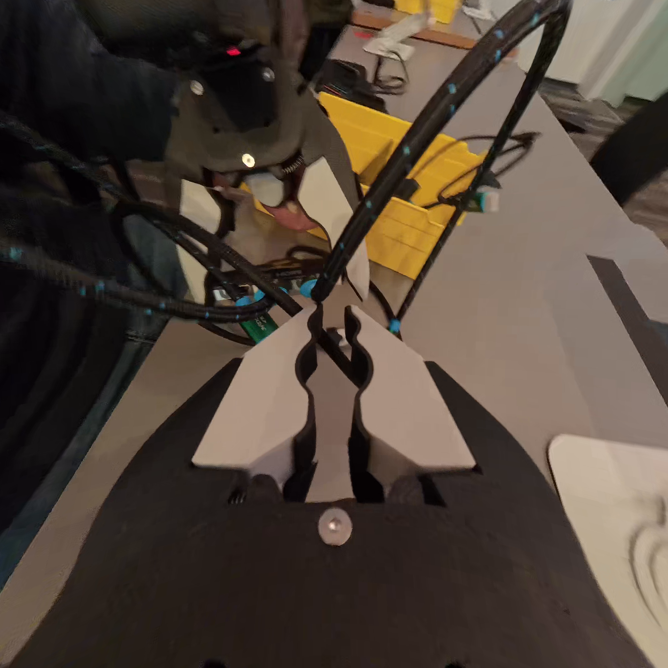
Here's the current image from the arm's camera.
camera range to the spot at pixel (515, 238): 477 millimeters
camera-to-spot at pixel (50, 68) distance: 241 millimeters
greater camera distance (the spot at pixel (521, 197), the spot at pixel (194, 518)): the spot at pixel (521, 197)
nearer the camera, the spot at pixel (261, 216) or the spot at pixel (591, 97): the spot at pixel (261, 216)
